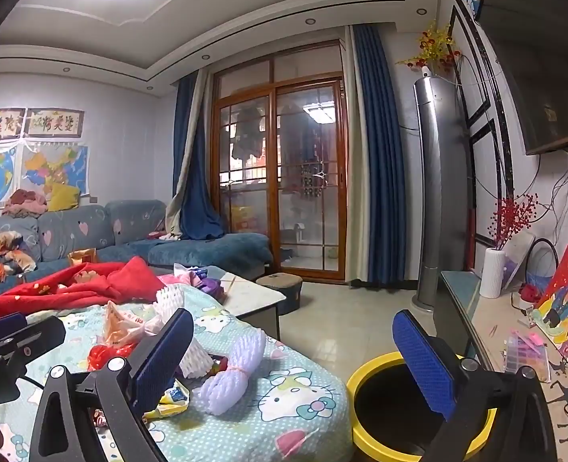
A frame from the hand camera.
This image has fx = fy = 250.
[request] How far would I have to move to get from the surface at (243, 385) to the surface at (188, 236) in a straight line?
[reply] 2.431m
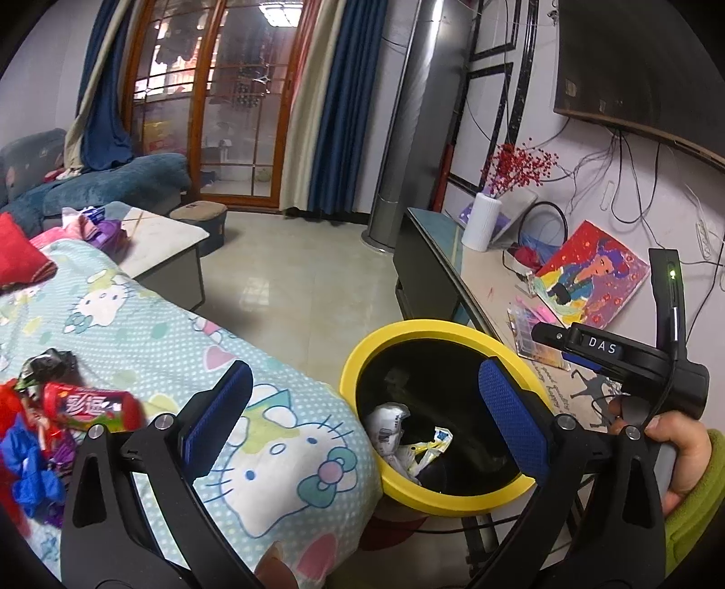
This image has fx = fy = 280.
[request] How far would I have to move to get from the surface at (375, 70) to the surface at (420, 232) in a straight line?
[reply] 1.317m
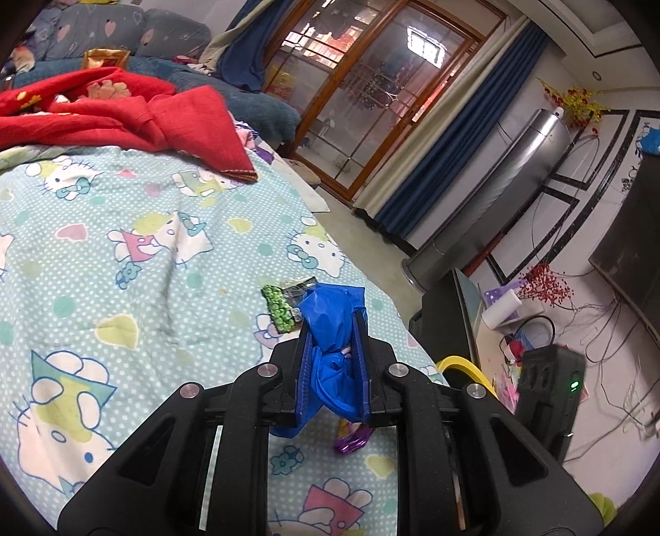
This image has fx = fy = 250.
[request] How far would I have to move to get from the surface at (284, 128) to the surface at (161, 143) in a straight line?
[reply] 1.882m
